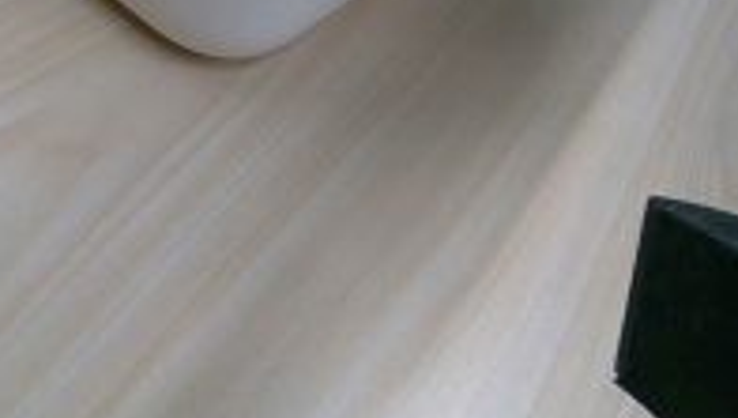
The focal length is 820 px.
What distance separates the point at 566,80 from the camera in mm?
330

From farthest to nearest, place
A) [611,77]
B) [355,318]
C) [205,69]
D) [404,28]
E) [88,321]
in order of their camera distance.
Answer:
[611,77] > [404,28] > [205,69] > [355,318] > [88,321]

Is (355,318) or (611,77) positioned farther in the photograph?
(611,77)

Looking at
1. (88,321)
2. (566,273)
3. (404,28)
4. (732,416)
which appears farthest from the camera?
(404,28)

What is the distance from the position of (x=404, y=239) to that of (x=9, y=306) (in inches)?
4.49

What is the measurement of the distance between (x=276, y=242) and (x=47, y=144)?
0.066 m

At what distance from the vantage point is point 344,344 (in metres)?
0.210

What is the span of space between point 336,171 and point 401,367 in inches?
2.41

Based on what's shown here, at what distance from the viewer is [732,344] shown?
0.091 meters

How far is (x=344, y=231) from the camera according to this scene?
0.231 metres

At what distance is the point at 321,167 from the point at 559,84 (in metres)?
0.123

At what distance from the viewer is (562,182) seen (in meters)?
0.291

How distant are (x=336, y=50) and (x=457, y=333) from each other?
10.3cm

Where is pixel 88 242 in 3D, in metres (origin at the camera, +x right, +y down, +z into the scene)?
(-0.068, 0.008, 0.189)

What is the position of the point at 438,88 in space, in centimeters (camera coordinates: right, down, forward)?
(2.3, -4.2, 28.9)

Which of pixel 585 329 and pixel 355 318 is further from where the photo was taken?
pixel 585 329

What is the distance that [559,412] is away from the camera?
23.2 cm

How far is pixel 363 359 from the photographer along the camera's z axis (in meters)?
0.211

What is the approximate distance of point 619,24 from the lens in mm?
376

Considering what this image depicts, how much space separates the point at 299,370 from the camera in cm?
20.0

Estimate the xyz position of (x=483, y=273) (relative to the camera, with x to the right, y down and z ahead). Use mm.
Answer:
(32, 18, 249)

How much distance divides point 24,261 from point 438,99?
156 mm

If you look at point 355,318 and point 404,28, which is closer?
point 355,318
